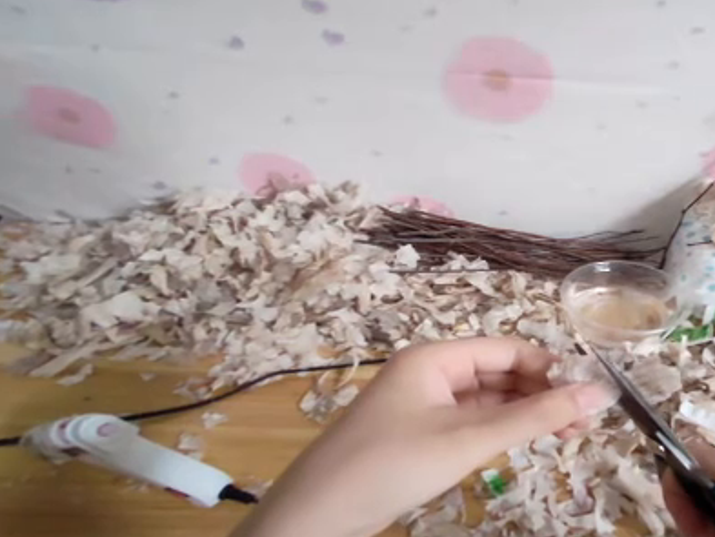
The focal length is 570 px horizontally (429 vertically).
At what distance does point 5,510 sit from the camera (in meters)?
0.45

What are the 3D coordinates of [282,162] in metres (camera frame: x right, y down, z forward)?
(-0.063, -0.135, 0.600)

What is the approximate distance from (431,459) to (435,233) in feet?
1.32

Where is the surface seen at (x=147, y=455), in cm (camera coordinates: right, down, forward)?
(-11.6, 14.9, 40.4)

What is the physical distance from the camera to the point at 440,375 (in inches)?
8.17

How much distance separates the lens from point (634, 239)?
56.7 cm

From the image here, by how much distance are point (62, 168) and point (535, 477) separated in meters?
0.59

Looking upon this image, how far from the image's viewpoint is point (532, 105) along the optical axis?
1.568 ft

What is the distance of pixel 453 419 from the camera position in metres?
0.19

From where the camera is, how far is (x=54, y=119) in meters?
0.62

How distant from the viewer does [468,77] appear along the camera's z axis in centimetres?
47.4

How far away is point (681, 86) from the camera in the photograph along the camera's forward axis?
1.404 ft

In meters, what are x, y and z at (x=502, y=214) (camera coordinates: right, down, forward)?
(0.151, -0.076, 0.590)

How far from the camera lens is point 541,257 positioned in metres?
0.56

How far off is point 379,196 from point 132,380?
0.29 m
